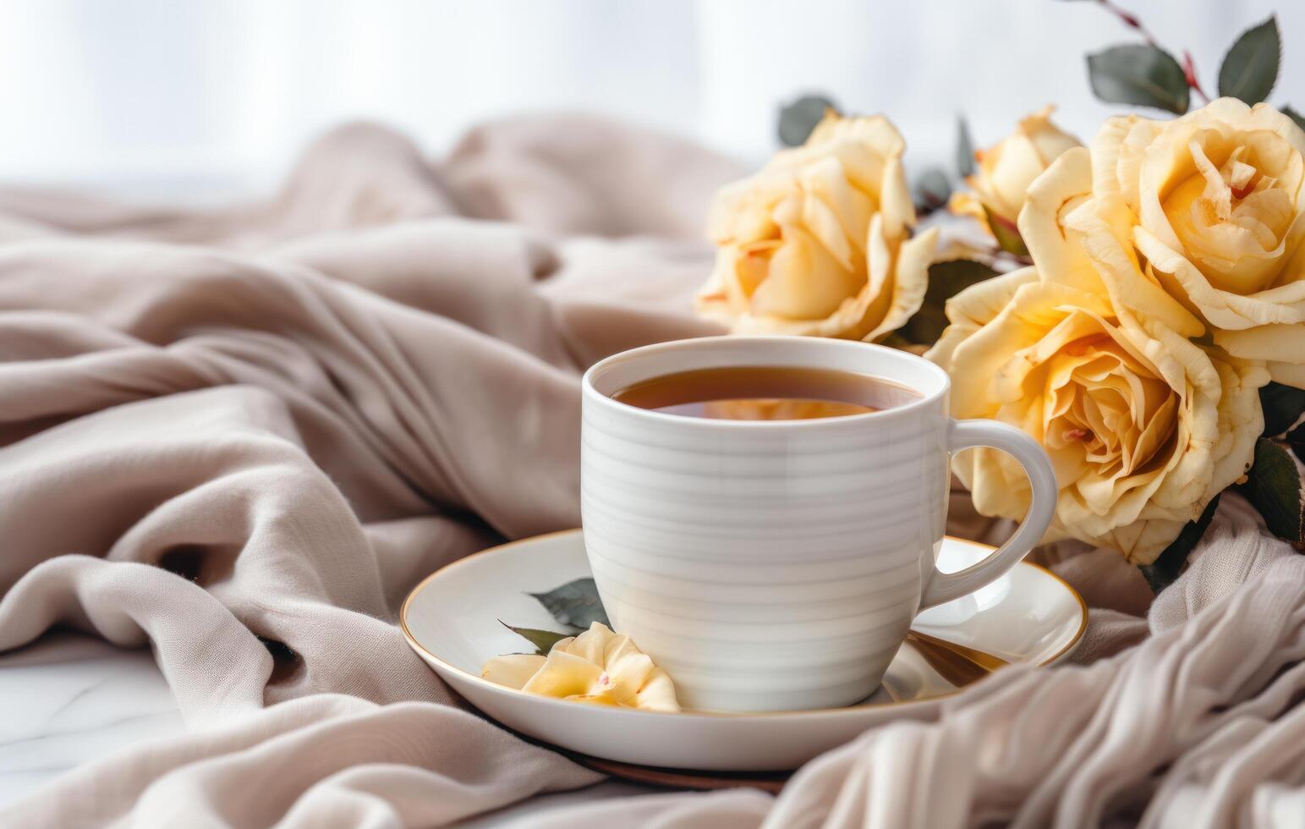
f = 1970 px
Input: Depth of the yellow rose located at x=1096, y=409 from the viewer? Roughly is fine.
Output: about 48 centimeters
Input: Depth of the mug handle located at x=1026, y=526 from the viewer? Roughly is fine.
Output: about 46 centimeters
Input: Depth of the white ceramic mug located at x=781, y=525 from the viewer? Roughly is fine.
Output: about 42 centimeters
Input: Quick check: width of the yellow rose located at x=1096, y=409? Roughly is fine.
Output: about 8 centimeters
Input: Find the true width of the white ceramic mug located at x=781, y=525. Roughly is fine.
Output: about 8 centimeters
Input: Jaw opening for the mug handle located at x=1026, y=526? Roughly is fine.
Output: about 3 centimeters
